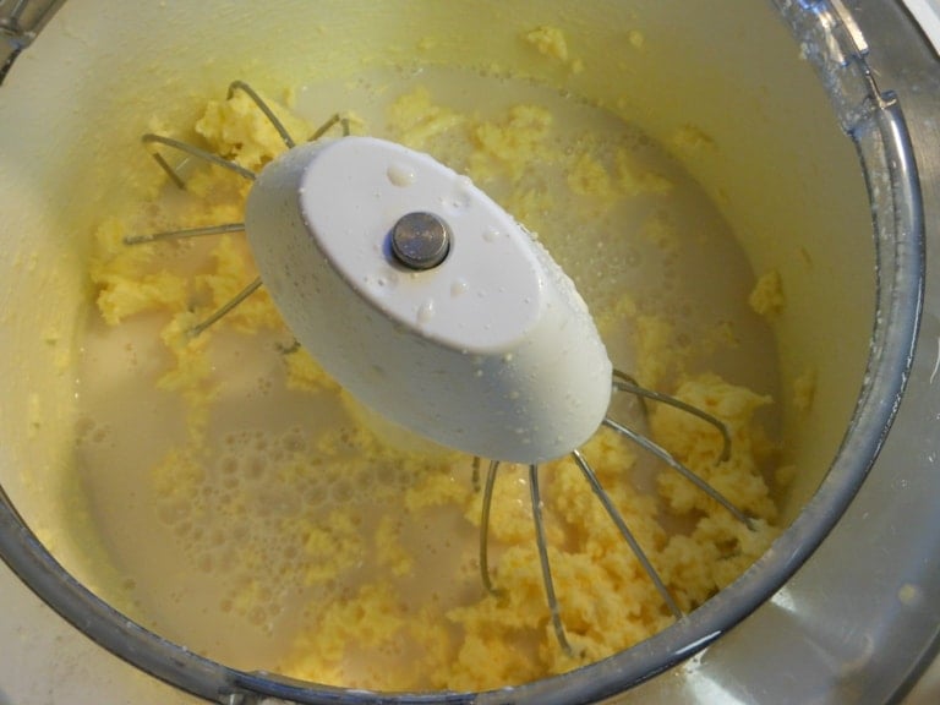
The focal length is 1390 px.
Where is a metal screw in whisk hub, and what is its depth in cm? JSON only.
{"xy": [420, 240], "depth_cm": 36.2}
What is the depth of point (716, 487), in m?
0.49
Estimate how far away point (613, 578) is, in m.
0.48
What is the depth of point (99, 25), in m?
0.49
